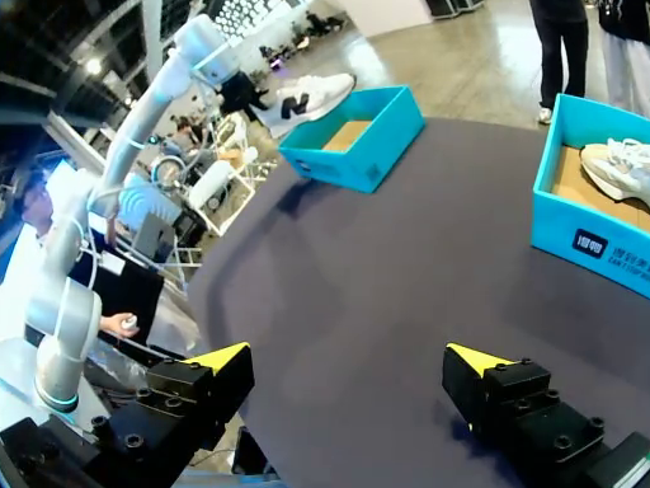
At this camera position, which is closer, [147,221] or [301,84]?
[301,84]

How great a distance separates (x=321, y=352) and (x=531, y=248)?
1.468 feet

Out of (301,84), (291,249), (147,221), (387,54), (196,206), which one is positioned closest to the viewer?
(301,84)

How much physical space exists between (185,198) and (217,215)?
20.77 inches

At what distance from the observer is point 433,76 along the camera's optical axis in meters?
2.373

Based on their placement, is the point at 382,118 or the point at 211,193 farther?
the point at 211,193

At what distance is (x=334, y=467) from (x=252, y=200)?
3.186 ft

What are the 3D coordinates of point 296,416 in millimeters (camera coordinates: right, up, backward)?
(-65, -343, -455)

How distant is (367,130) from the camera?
0.590 meters

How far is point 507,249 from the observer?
0.393 m

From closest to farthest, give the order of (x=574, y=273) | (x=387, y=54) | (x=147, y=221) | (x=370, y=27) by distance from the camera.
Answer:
1. (x=574, y=273)
2. (x=147, y=221)
3. (x=387, y=54)
4. (x=370, y=27)

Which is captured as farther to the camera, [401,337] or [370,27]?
[370,27]

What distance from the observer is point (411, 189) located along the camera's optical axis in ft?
1.969

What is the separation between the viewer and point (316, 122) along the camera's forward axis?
90.1 centimetres

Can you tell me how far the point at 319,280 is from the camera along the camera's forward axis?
617 mm

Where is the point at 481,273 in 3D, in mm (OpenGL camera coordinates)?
(270, -51, -403)

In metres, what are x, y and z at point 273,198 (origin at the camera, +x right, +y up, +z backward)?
(-0.191, 0.166, -0.967)

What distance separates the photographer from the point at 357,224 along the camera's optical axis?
2.105 feet

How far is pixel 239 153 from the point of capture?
2560mm

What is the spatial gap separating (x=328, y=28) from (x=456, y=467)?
26.635 feet

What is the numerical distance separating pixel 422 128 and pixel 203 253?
3129mm

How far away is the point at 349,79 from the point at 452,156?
1.032 ft

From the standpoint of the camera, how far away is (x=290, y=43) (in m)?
5.855
